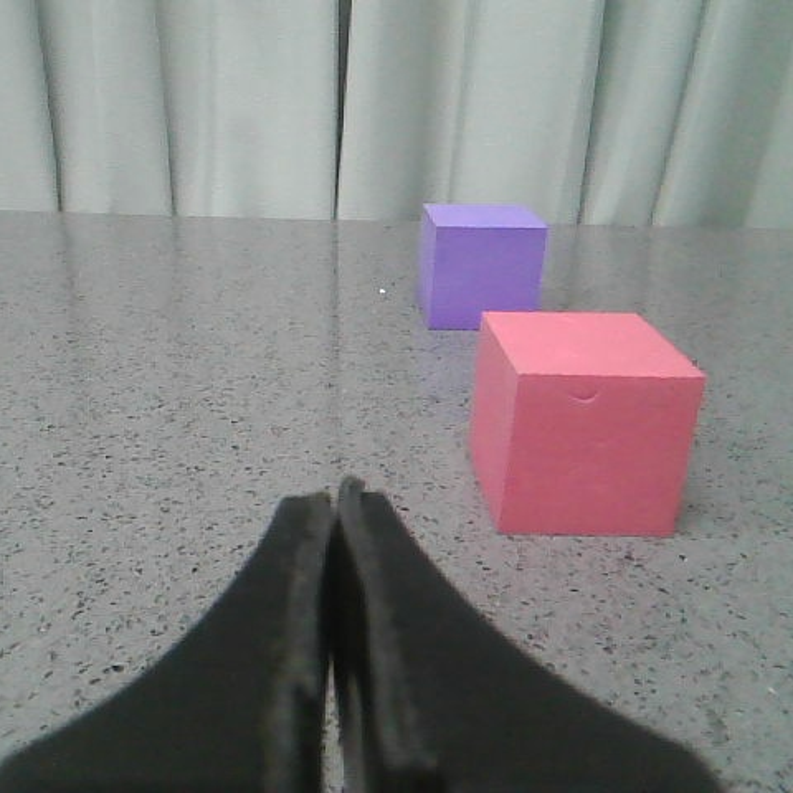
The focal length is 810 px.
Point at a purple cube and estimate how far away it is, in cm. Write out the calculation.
Position in the image: (479, 248)
Edges: (421, 264), (541, 269)
Apparent span = sqrt((541 - 421)^2 + (269 - 264)^2) = 120 px
Real span: about 6.8 cm
Distance = focal length * real span / apparent span = 810 * 6.8 / 120 = 45.9 cm
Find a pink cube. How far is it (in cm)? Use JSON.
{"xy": [585, 397], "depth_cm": 25.8}
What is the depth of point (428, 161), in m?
0.71
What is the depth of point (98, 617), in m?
0.24
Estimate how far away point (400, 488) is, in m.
0.30
